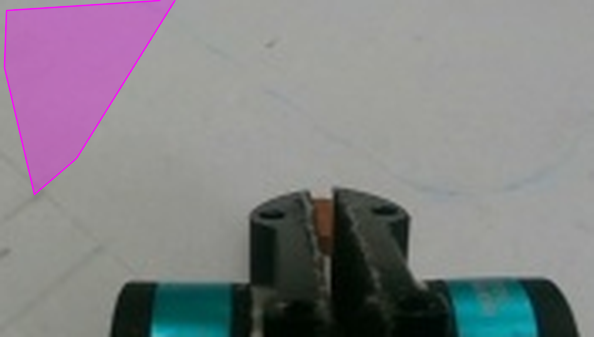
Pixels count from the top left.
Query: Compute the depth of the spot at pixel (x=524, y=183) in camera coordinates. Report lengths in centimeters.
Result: 17.9
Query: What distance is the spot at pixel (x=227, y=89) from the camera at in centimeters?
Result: 18.4
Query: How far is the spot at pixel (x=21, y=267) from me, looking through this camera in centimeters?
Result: 14.7
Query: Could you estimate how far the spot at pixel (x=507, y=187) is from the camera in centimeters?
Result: 17.8
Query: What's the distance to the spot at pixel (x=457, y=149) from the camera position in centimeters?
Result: 18.2
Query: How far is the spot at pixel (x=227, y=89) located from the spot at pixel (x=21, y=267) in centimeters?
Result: 6.7
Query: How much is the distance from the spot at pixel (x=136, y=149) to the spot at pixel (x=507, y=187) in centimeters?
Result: 8.8
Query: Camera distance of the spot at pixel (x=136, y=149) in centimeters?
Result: 16.9
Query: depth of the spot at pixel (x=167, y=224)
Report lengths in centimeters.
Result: 15.8
